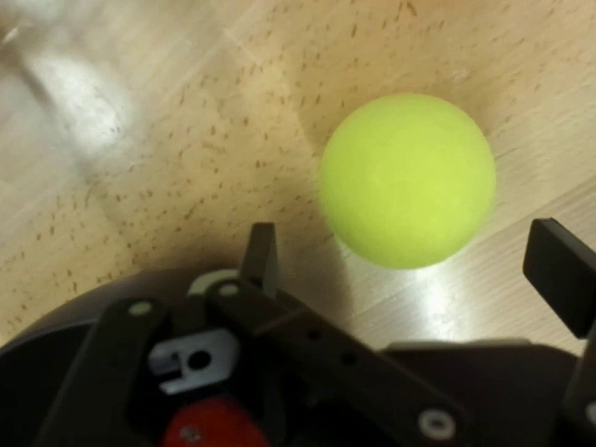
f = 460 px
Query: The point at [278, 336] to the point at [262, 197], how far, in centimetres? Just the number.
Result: 11.4
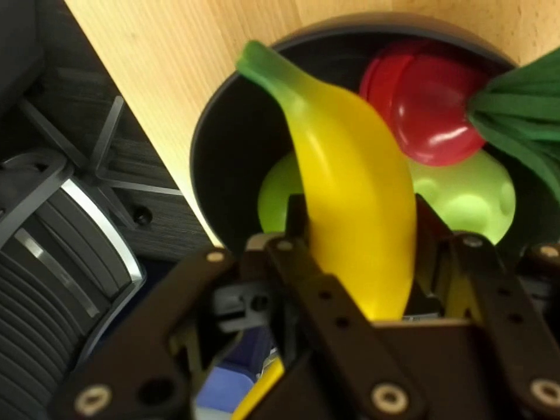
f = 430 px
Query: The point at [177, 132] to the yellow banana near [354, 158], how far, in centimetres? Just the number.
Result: 20.8
